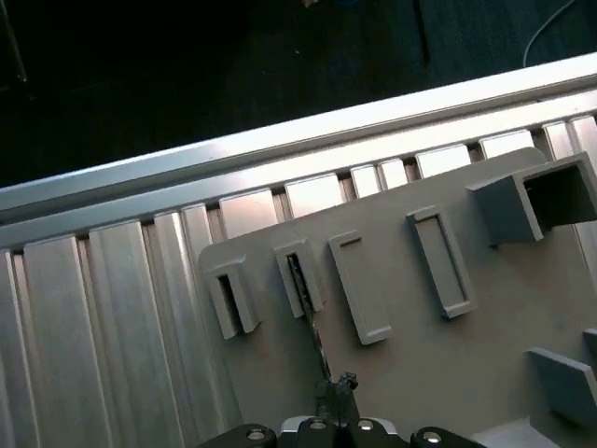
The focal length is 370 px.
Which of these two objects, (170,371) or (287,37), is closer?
(170,371)

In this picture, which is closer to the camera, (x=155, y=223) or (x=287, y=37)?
(x=155, y=223)

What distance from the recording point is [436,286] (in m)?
0.196

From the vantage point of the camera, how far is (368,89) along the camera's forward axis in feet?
3.287

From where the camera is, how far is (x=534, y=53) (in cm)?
102.1

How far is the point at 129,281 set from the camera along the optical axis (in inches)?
8.27

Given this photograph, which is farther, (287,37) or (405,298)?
(287,37)

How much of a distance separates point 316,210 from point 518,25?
1157 millimetres

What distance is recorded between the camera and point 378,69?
1.007 metres

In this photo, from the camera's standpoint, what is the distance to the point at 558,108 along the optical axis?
0.720 ft

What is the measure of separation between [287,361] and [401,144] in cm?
14.1

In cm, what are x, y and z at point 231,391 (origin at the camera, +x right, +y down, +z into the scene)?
(-3.7, 9.1, 20.7)

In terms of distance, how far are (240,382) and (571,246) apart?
20.1 cm

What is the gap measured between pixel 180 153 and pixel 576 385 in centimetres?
23.4

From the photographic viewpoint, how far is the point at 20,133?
3.241ft

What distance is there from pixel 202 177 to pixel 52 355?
0.132 meters

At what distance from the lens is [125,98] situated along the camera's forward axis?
996 mm

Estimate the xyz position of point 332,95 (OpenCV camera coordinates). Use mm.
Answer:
(96, -361, 999)

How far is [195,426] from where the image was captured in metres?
0.206

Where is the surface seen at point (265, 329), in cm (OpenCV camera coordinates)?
(-1.8, 5.5, 20.5)

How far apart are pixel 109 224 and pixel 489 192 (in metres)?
0.212
